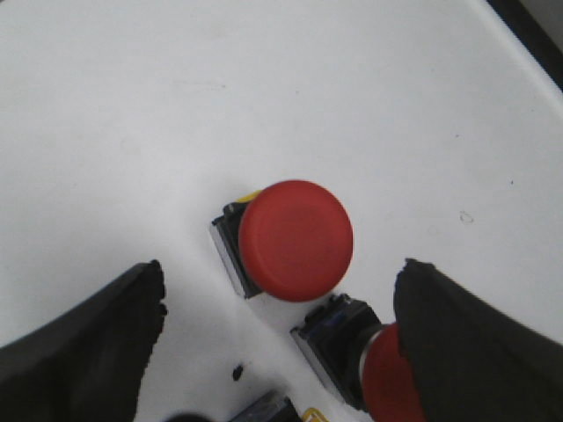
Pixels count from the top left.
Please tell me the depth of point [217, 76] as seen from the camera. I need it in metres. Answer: Maybe 0.218 meters.
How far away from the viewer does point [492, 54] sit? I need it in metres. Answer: About 0.273 meters from the camera.
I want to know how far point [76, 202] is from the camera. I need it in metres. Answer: Depth: 0.190 meters.
